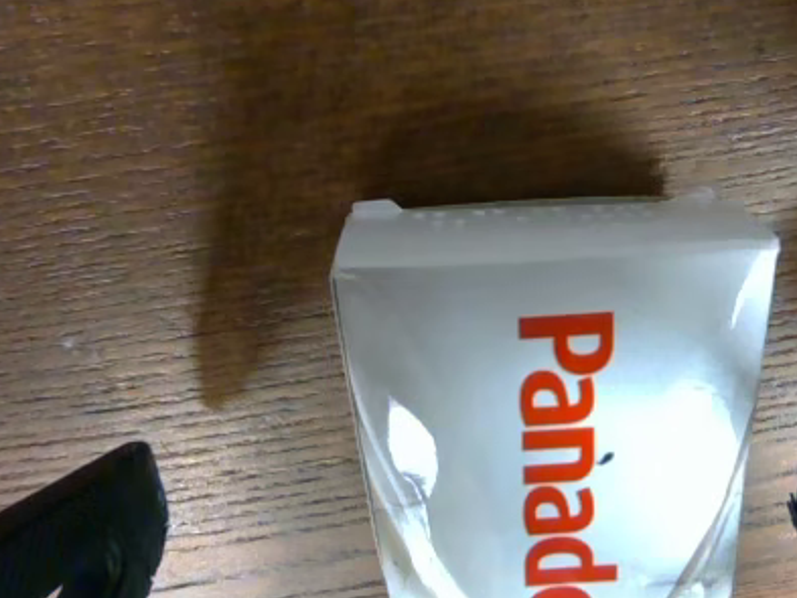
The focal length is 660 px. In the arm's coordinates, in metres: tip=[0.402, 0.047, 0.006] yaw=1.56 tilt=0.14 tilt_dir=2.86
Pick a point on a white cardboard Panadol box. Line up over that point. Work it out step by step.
White cardboard Panadol box: pixel (554, 323)
Going straight down, the gripper lands at: (479, 475)
Gap right in the picture ≈ 0.008 m
Gap up in the picture ≈ 0.031 m
Picture right, in the arm's axes = (cos(yaw), sin(yaw)) = (cos(1.56), sin(1.56)) = (0.011, 1.000)
Picture up, in the arm's axes = (-sin(yaw), cos(yaw)) = (-1.000, 0.011)
Move = gap right · picture right + gap up · picture up = 0.008 · (0.011, 1.000) + 0.031 · (-1.000, 0.011) = (-0.031, 0.008) m
New position = tip + move = (0.402, 0.047) + (-0.031, 0.008) = (0.371, 0.055) m
Length of the move = √((-0.031)² + 0.008²) = 0.032 m
Already lined up (within 0.02 m)? 0.032 ≥ 0.02, so no
